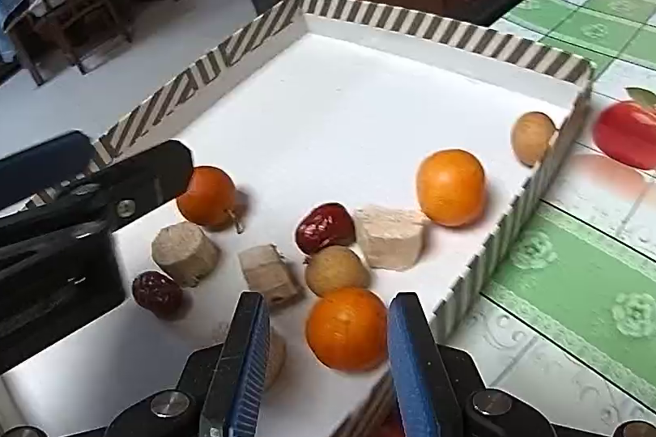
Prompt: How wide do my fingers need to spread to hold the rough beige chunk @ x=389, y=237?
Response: 2.9 centimetres

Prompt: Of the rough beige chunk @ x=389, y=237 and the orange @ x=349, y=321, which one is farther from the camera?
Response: the rough beige chunk

